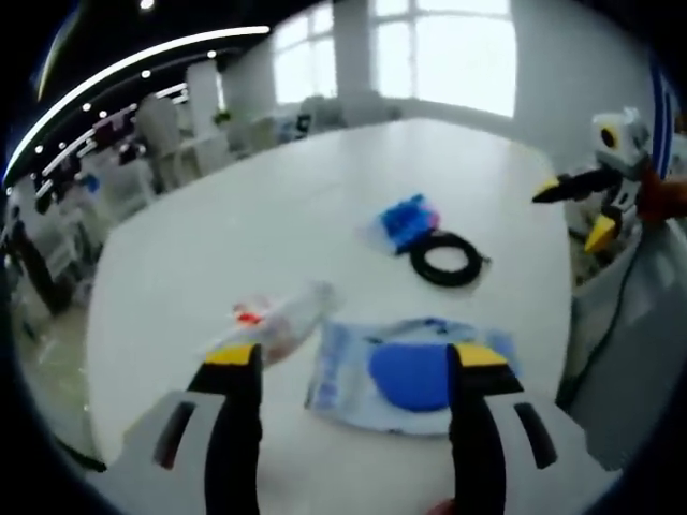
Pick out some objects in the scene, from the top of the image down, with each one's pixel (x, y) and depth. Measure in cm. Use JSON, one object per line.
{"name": "blue plastic package", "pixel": [409, 220], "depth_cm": 37.7}
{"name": "black cable coil", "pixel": [418, 251], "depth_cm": 32.9}
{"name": "clear plastic bag", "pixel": [280, 327], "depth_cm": 21.5}
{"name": "blue and white packet", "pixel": [342, 388], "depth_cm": 17.8}

